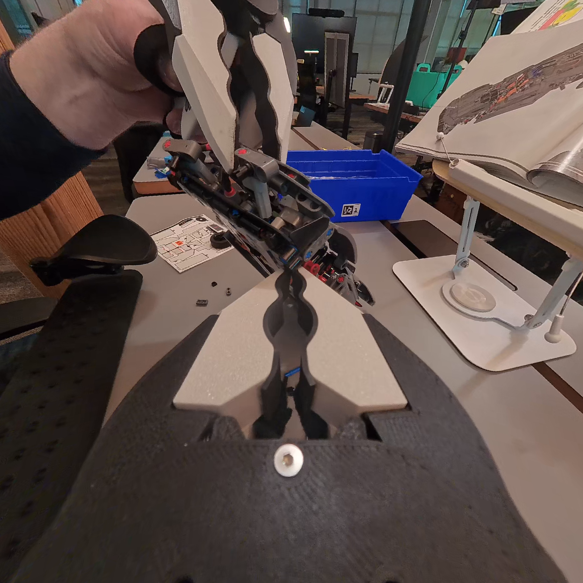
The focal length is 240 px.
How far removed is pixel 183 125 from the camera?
0.161 metres

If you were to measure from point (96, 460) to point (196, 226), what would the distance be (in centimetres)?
54.5

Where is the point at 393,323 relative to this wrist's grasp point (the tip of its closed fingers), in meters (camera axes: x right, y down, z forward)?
(0.146, 0.061, 0.201)

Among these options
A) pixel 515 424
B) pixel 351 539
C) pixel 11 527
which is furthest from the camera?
pixel 515 424

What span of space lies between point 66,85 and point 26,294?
176.8 centimetres

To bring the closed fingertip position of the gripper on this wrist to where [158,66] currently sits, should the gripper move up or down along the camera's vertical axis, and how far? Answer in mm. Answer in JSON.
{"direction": "up", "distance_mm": 119}

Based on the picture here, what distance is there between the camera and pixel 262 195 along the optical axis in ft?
0.375

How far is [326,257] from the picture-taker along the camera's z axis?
15.7 cm

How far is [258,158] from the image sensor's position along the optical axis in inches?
4.50

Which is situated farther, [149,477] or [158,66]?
[158,66]

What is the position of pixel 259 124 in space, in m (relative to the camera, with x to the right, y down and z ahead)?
(-0.020, -0.106, 0.155)

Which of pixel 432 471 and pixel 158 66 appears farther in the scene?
pixel 158 66

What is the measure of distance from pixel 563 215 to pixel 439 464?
28.9 centimetres

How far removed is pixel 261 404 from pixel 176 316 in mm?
325

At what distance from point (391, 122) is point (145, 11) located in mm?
1002

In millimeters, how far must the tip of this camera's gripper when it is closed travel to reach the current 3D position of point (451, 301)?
334

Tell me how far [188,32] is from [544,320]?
1.507 ft

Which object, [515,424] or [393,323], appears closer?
[515,424]

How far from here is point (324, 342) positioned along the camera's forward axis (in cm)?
8.3

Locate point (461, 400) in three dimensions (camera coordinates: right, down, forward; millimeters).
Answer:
(191, 122, 274)

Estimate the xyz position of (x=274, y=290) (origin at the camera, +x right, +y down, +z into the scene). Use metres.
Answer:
(-0.008, -0.001, 0.109)

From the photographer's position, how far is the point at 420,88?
90.78 inches

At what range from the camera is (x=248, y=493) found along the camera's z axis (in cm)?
4.5

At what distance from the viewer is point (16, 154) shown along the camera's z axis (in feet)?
0.712

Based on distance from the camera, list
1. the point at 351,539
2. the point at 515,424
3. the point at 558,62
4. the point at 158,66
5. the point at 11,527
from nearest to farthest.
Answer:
1. the point at 351,539
2. the point at 158,66
3. the point at 11,527
4. the point at 515,424
5. the point at 558,62

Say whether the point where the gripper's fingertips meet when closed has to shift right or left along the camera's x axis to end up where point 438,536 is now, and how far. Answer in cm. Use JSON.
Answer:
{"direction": "right", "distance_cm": 2.4}

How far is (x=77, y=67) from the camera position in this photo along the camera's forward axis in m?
0.186
